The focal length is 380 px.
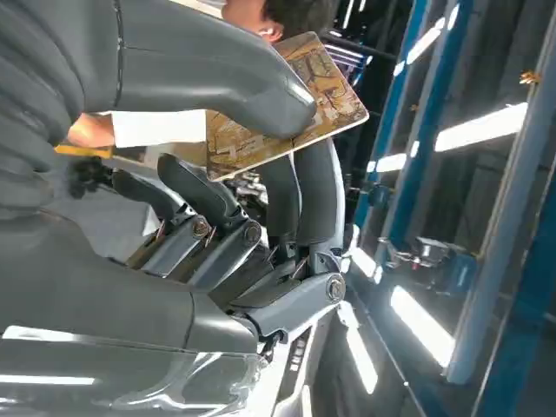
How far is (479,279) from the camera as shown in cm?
217.3

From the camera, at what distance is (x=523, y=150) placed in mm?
2138

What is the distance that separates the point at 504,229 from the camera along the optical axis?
2.154 m

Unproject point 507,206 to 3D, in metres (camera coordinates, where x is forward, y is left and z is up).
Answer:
(2.149, -1.389, 0.014)

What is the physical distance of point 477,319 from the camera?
2199 millimetres

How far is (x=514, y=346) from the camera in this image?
6.354 feet

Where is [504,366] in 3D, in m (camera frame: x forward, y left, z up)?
(1.947, -1.246, -0.871)

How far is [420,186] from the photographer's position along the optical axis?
394.8 centimetres

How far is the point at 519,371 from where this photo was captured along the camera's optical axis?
1.935 meters

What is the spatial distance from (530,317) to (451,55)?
2829mm

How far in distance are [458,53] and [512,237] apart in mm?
2382

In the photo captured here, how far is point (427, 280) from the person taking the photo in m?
2.286

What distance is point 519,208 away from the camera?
214.7 cm

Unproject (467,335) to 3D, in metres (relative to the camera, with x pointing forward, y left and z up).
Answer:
(2.210, -1.171, -0.787)
